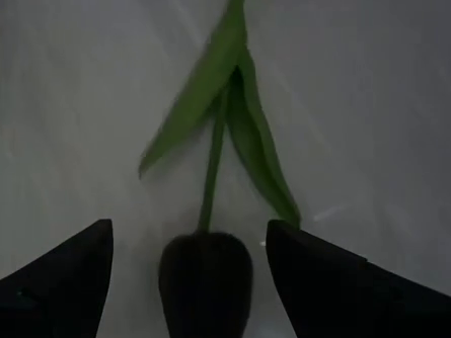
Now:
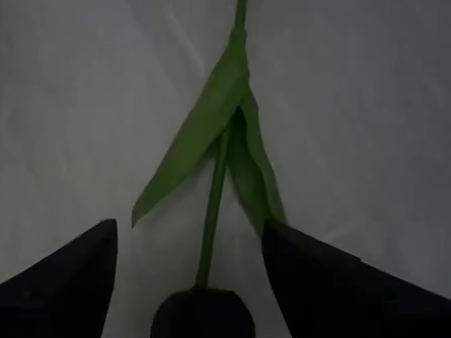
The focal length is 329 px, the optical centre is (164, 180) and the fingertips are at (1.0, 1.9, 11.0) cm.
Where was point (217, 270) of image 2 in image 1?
[217, 215]
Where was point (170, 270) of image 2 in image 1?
[174, 215]
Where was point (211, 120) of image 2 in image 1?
[212, 79]
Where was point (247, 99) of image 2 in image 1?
[245, 58]
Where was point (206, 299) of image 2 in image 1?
[208, 246]
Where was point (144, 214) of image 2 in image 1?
[150, 166]
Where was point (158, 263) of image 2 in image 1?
[163, 209]
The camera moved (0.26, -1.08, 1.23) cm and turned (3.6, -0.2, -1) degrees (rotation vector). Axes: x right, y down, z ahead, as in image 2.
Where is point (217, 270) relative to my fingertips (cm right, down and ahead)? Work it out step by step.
Match in image 1: (217, 215)
Lens distortion: small
With the camera's turn undone = (217, 215) rotated by (-3.6, 0.2, 1) degrees = (218, 237)
Disparity in y = 237 - 270 = -33 px
Pixels from centre = 237 - 180 = 57 px
Depth = (focal length * move down - pixels from centre * move ahead) / disparity = (329 * (-1.08) - 57 * 1.23) / (-33) = (-355.32 - 70.11) / (-33) = -425.43 / (-33) = 12.9 cm
Right of the camera = (x - centre x) * depth / focal length = (217 - 164) * 12.9 / 329 = 2.1 cm
Down from the camera = (y - centre y) * depth / focal length = (270 - 180) * 12.9 / 329 = 3.5 cm
From the fingertips = (right, down, depth) - fingertips = (2.1, 3.5, 12.9) - (1.0, 1.9, 11.0) = (1.1, 1.6, 1.9) cm
Between the fingers? no
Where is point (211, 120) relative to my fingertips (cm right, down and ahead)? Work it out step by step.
Match in image 1: (212, 79)
Lens distortion: small
With the camera's turn undone = (212, 79) rotated by (-3.6, 0.2, 1) degrees = (214, 102)
Disparity in y = 102 - 120 = -18 px
Pixels from centre = 102 - 180 = -78 px
Depth = (focal length * move down - pixels from centre * move ahead) / disparity = (329 * (-1.08) - (-78) * 1.23) / (-18) = (-355.32 - (-95.94)) / (-18) = -259.38 / (-18) = 14.4 cm
Right of the camera = (x - centre x) * depth / focal length = (211 - 164) * 14.4 / 329 = 2.1 cm
Down from the camera = (y - centre y) * depth / focal length = (120 - 180) * 14.4 / 329 = -2.6 cm
From the fingertips = (right, down, depth) - fingertips = (2.1, -2.6, 14.4) - (1.0, 1.9, 11.0) = (1.1, -4.5, 3.4) cm
Between the fingers? no
